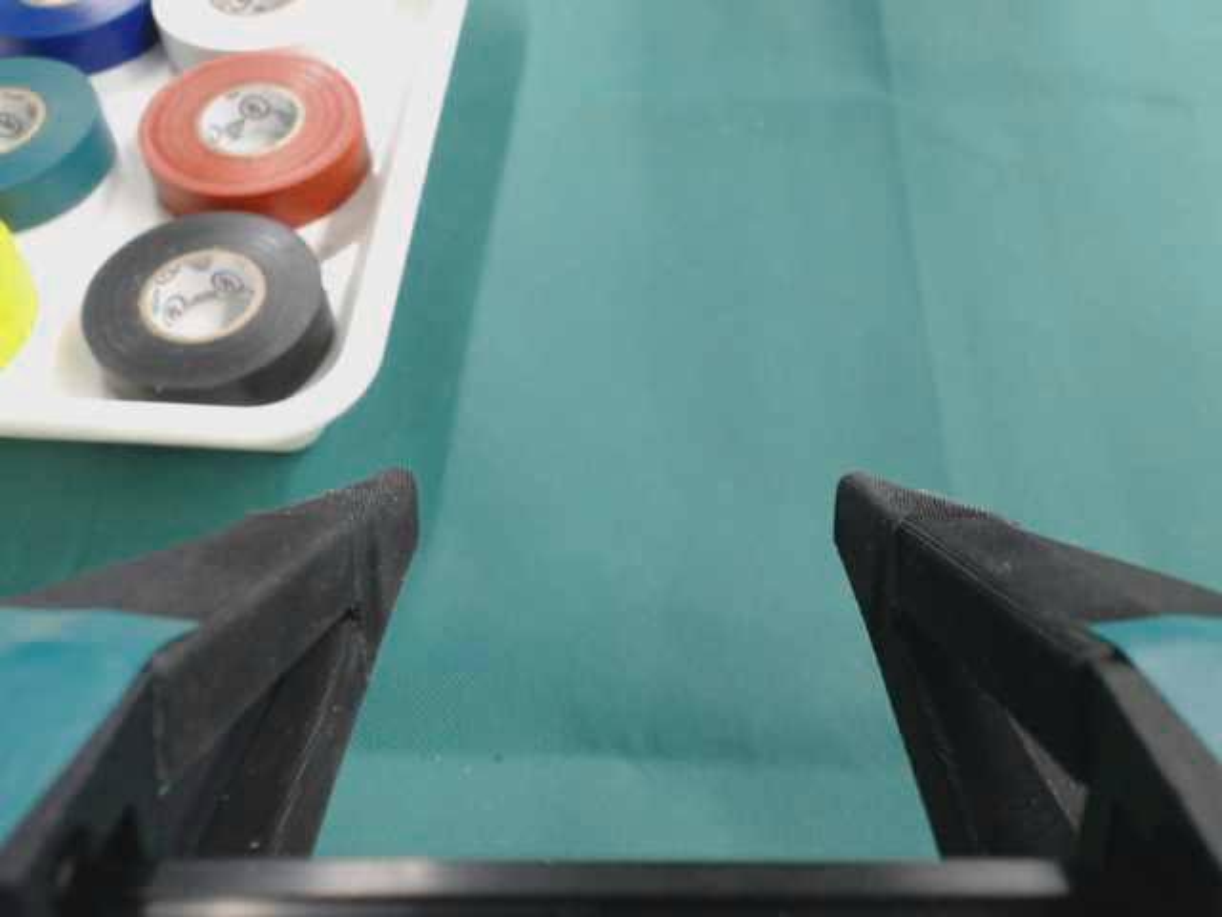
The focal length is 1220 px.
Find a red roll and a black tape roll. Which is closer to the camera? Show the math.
Red roll: pixel (252, 132), depth ≈ 43.3 cm
Black tape roll: pixel (205, 314), depth ≈ 38.4 cm
Comparison: 38.4 < 43.3
Answer: black tape roll
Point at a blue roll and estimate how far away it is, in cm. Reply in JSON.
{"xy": [90, 37], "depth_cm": 44.6}
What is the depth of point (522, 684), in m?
0.309
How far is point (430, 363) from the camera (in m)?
0.372
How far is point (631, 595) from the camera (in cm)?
32.4
